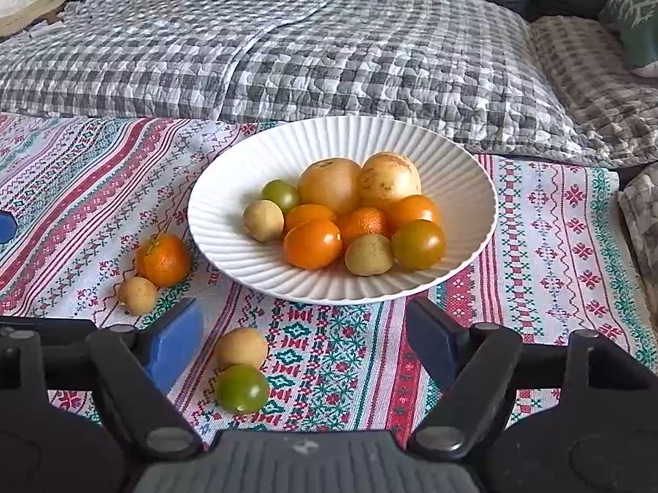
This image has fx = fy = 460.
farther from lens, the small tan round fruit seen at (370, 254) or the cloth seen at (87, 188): the cloth
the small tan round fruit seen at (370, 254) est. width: 2.9 cm
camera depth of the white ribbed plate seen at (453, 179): 32.9 cm
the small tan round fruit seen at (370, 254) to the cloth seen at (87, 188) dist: 28.4 cm
